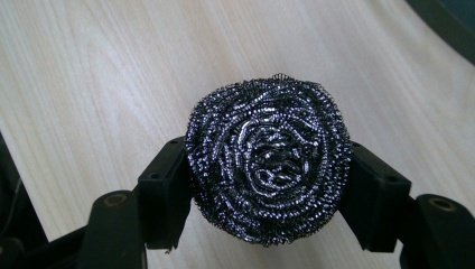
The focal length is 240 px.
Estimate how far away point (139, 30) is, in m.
0.139
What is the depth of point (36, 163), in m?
0.139
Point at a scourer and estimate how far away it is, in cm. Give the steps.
Pixel: (268, 144)
Edge pixels: (255, 80), (285, 242)
Size in the image = sqrt((285 - 255)^2 + (242 - 80)^2) = 165 px
Real size ≈ 4.6 cm
Depth = focal length * real size / size in the image = 240 * 4.6 / 165 = 6.7 cm
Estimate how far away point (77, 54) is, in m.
0.140
